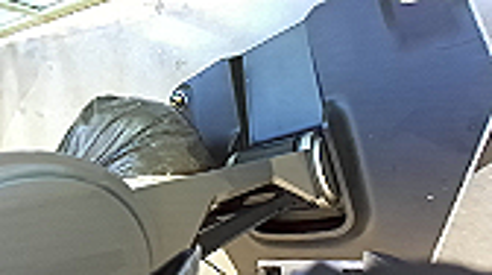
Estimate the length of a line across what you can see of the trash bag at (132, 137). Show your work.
Actual span: about 20.9 cm
Edges: (65, 137), (197, 137)
Apparent span = 197 - 65 = 132 px
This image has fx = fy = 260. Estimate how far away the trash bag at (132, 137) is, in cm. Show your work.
Depth = focal length * actual span / apparent span = 260 * 20.9 / 132 = 41.2 cm
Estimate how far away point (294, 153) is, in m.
0.381
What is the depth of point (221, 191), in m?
0.233
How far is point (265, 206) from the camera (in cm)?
30.8
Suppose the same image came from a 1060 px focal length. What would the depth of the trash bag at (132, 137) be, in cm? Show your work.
Depth = focal length * actual span / apparent span = 1060 * 20.9 / 132 = 167.8 cm
